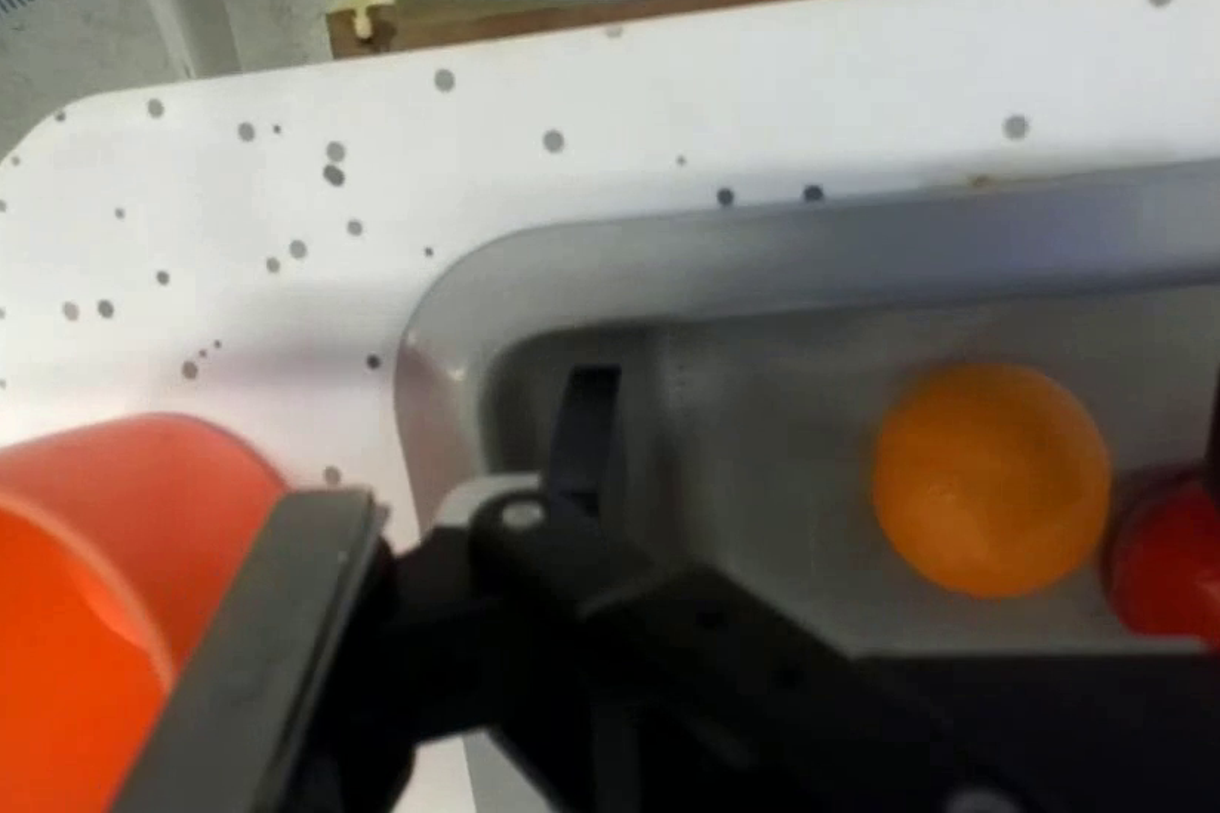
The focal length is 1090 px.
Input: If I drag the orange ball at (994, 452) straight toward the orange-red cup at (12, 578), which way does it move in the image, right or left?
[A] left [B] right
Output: [A]
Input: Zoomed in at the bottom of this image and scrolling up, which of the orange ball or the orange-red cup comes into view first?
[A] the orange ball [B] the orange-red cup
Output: [B]
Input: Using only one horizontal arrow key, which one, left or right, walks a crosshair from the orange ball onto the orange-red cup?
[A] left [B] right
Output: [A]
